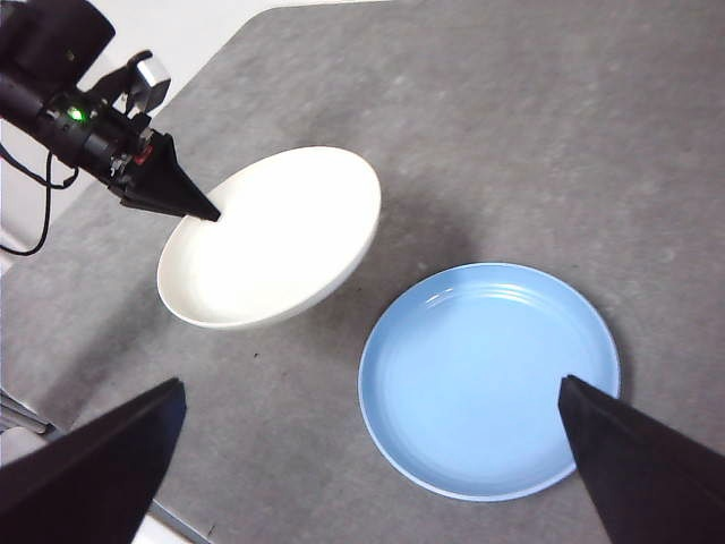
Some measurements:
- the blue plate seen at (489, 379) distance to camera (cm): 40.9
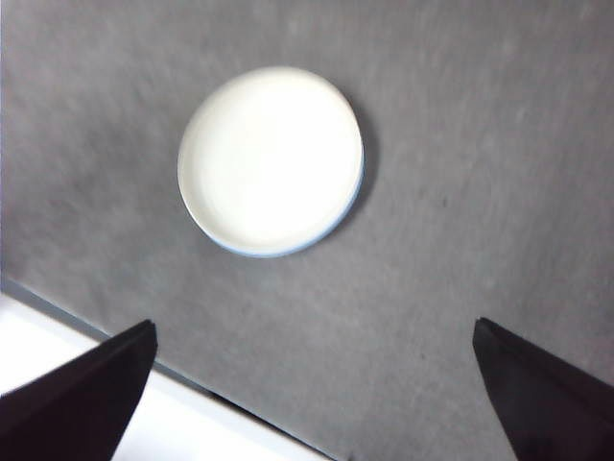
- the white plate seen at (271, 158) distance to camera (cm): 48.1
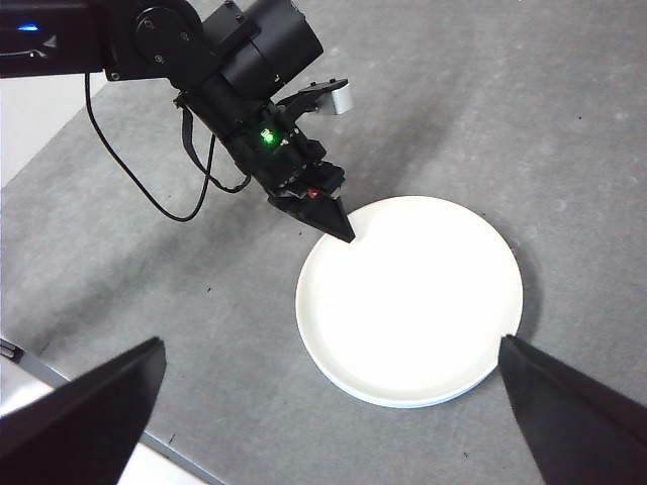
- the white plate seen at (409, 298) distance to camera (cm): 44.0
